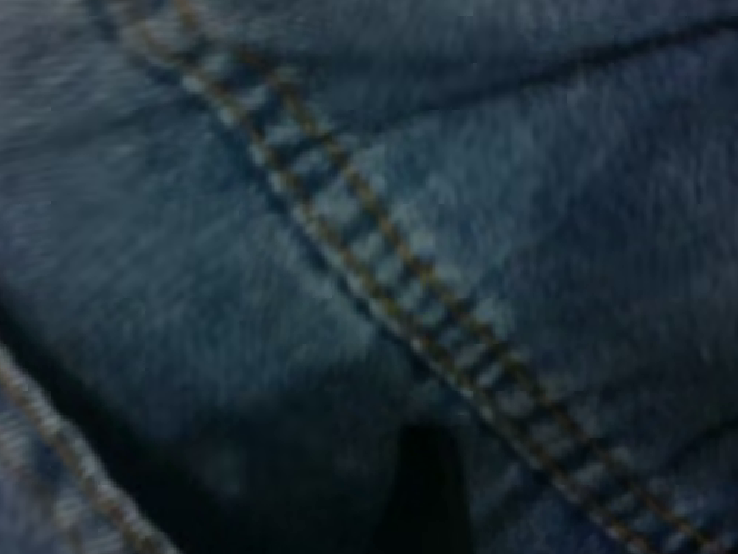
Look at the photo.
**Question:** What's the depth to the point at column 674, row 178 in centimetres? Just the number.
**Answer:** 12.6

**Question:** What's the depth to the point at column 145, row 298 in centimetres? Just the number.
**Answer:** 12.4

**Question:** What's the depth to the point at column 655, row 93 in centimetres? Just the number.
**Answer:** 12.7

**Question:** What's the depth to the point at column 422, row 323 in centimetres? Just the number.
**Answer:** 12.5

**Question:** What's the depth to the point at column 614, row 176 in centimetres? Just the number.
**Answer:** 12.5

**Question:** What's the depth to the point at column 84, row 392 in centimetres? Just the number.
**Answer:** 12.5

